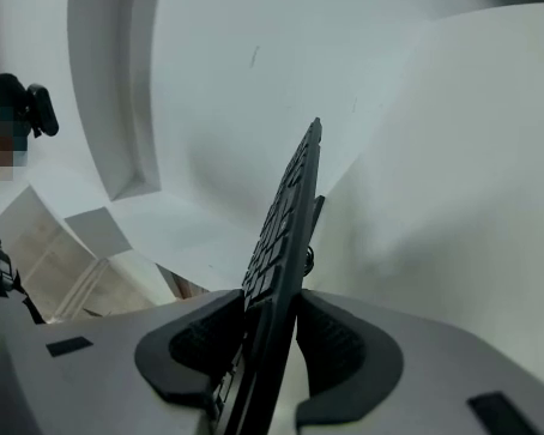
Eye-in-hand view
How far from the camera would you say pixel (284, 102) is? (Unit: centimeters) 37.9 cm
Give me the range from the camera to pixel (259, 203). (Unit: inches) 24.5 in
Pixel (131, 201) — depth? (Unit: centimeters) 65.4 cm
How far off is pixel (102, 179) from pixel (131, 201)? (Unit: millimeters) 173 mm
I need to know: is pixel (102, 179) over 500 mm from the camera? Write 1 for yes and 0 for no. 1
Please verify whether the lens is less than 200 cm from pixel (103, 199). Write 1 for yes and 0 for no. 1
